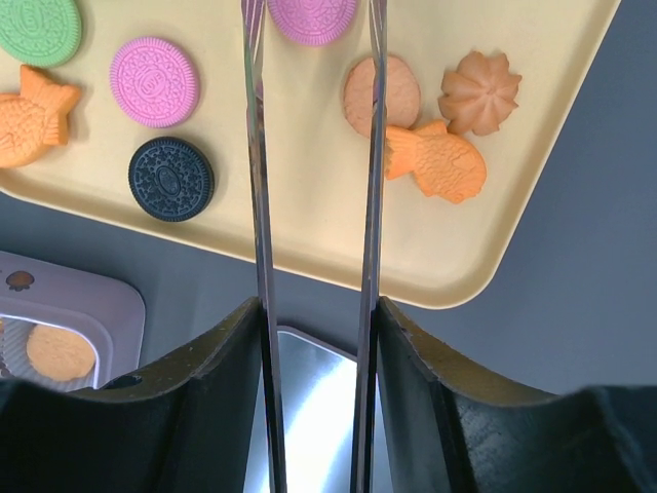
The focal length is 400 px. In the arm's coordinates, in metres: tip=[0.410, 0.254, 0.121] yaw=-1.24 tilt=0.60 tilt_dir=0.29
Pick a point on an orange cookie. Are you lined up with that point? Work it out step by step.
Orange cookie: pixel (33, 115)
Spot straight below the gripper: (316, 238)
Error right in the picture ≈ -0.145 m
Error up in the picture ≈ 0.069 m
Picture right, in the arm's axes = (cos(yaw), sin(yaw)) = (cos(-1.24), sin(-1.24)) = (0.325, -0.946)
Picture up, in the arm's axes = (-sin(yaw), cos(yaw)) = (0.946, 0.325)
Move = error right × picture right + error up × picture up = -0.145 × (0.325, -0.946) + 0.069 × (0.946, 0.325) = (0.018, 0.160) m
Target = tip + move = (0.410, 0.254) + (0.018, 0.160) = (0.428, 0.414) m
Length of the move = √(0.018² + 0.160²) = 0.161 m
Lined up (within 0.02 m)? 0.161 ≥ 0.02, so no
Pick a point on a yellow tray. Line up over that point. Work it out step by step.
Yellow tray: pixel (443, 249)
Spot straight below the gripper: (316, 238)
Error right in the picture ≈ 0.078 m
Error up in the picture ≈ -0.007 m
Picture right, in the arm's axes = (cos(yaw), sin(yaw)) = (cos(-1.24), sin(-1.24)) = (0.325, -0.946)
Picture up, in the arm's axes = (-sin(yaw), cos(yaw)) = (0.946, 0.325)
Move = error right × picture right + error up × picture up = 0.078 × (0.325, -0.946) + (-0.007) × (0.946, 0.325) = (0.019, -0.076) m
Target = tip + move = (0.410, 0.254) + (0.019, -0.076) = (0.429, 0.178) m
Length of the move = √(0.019² + (-0.076)²) = 0.078 m
Lined up already (within 0.02 m)? 0.078 ≥ 0.02, so no
